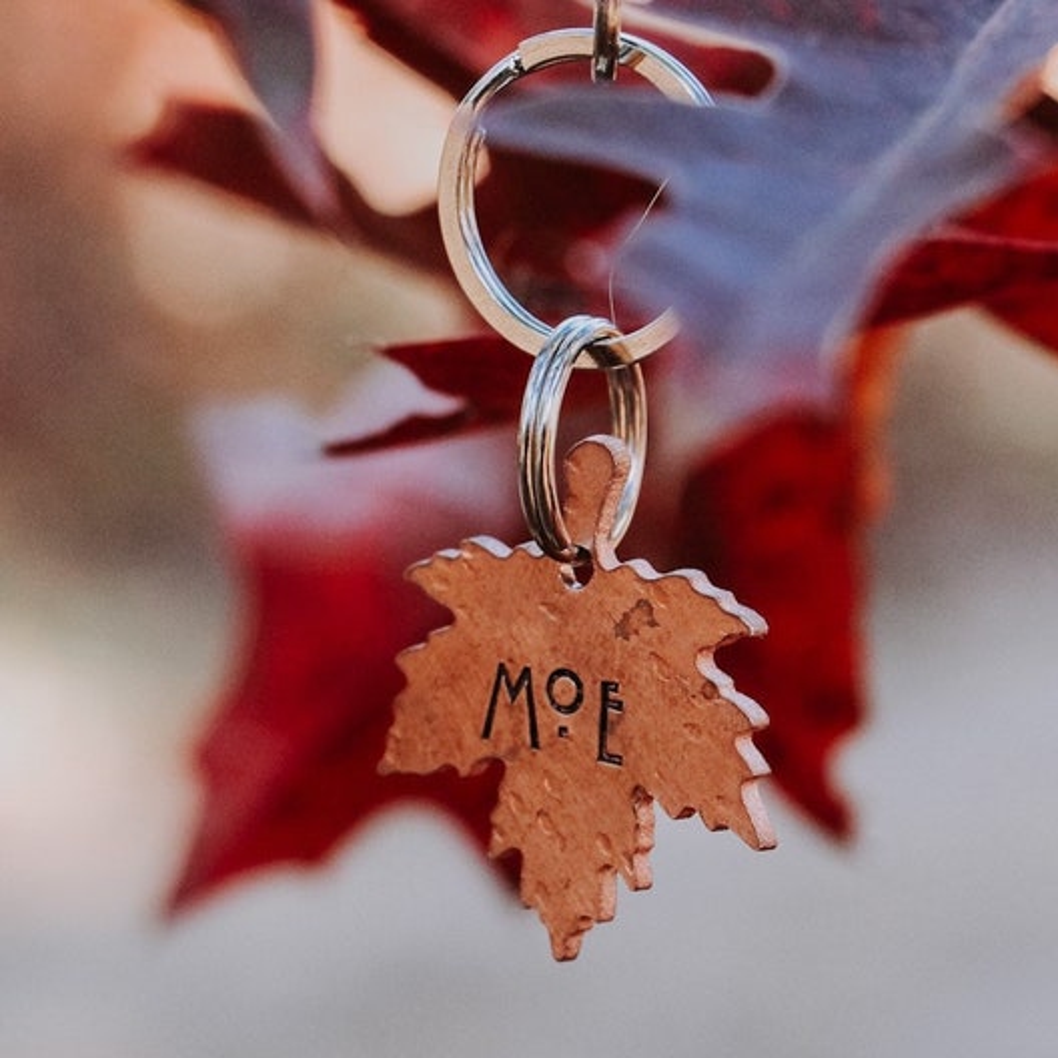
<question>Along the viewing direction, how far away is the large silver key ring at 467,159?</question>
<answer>The z-distance from the camera to the large silver key ring at 467,159 is 20.1 centimetres.</answer>
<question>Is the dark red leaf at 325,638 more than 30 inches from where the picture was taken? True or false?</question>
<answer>False.</answer>
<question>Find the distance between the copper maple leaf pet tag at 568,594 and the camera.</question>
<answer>The distance between the lens and the copper maple leaf pet tag at 568,594 is 19.3 centimetres.</answer>
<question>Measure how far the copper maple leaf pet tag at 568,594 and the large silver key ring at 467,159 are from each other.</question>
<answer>From the copper maple leaf pet tag at 568,594 to the large silver key ring at 467,159 it is 3.5 centimetres.</answer>
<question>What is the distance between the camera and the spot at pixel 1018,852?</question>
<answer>Relative to the camera, the spot at pixel 1018,852 sits at a depth of 22.9 centimetres.</answer>
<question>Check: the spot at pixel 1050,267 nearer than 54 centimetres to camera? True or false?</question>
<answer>True.</answer>
